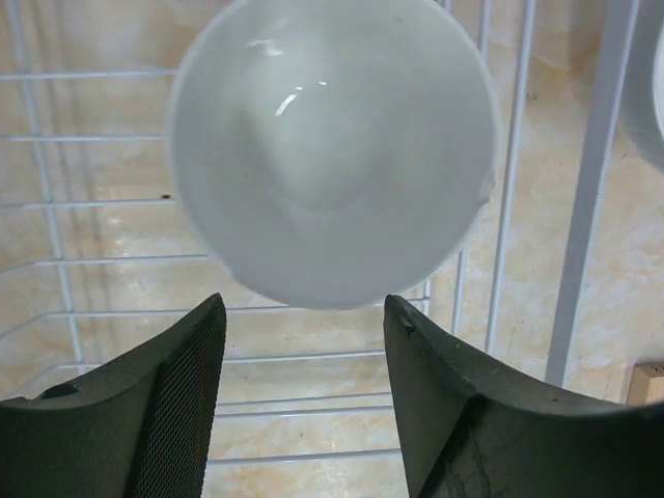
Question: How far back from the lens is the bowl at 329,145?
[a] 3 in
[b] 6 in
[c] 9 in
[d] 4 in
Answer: [c]

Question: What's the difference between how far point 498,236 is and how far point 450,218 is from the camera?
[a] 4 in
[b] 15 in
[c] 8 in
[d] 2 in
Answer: [a]

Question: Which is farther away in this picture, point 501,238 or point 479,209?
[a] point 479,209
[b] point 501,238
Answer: [b]

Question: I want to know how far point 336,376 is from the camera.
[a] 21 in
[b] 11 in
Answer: [b]

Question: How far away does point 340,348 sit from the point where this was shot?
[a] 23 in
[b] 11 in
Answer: [b]

